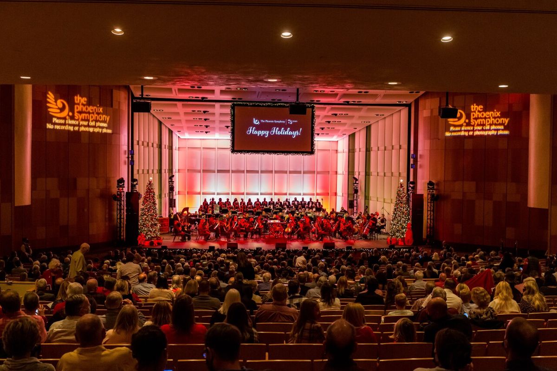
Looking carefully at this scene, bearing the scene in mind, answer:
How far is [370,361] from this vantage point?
3.43 metres

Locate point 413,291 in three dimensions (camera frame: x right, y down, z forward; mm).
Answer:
(2060, 1622, 7500)

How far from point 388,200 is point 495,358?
63.5ft

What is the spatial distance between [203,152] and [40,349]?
26465 mm

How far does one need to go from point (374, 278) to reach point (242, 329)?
292cm

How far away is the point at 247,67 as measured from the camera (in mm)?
7930

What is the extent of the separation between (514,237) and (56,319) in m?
15.1

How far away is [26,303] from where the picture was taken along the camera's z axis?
424 centimetres

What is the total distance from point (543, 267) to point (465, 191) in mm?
6359

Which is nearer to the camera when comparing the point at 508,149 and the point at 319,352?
the point at 319,352

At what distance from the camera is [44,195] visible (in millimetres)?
15273

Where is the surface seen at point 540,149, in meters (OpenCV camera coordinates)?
(7.88, -1.08, 14.80)

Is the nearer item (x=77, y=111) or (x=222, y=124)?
(x=77, y=111)

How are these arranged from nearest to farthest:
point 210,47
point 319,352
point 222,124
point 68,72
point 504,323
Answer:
point 319,352 → point 504,323 → point 210,47 → point 68,72 → point 222,124

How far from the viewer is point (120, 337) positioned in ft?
12.4

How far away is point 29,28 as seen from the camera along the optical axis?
5738 millimetres

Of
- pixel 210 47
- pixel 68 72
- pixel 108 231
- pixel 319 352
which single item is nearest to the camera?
pixel 319 352

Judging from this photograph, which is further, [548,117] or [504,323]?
[548,117]

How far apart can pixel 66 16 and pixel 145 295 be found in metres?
3.87

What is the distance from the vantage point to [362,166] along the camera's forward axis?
84.5 ft

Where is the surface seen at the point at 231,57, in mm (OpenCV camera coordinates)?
(-695, -1885, 7262)

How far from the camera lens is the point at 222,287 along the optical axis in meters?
7.00

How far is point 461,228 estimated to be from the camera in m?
17.7
